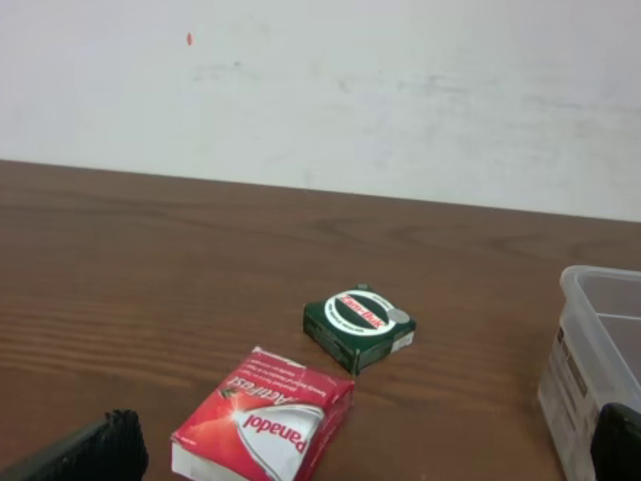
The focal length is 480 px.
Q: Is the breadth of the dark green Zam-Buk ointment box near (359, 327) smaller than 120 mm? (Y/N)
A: Y
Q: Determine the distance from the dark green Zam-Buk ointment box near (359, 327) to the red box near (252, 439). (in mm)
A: around 124 mm
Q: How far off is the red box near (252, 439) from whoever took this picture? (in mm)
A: around 246 mm
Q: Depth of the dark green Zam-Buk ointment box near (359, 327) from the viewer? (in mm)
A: around 347 mm
